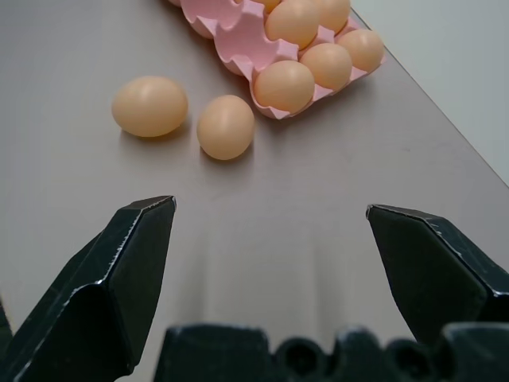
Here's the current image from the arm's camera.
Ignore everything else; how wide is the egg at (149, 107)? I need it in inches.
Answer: I'd put it at 1.9 inches.
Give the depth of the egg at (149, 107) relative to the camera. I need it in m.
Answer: That's 0.201 metres.
